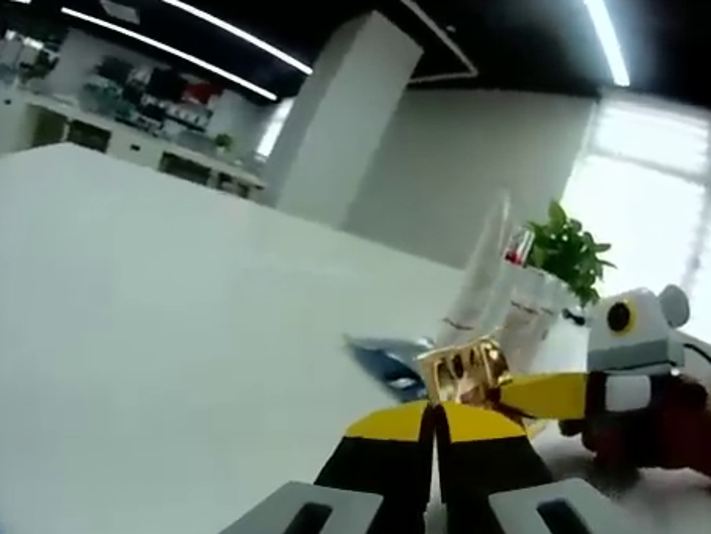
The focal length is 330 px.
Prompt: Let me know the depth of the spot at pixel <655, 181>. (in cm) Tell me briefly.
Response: Its depth is about 160.6 cm.

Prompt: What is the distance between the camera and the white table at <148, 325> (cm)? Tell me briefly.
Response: It's roughly 17.9 cm from the lens.

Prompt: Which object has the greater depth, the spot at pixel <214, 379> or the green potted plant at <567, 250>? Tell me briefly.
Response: That would be the green potted plant at <567, 250>.

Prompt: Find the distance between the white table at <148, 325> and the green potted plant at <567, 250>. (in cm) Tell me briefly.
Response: I'd say 104.2 cm.

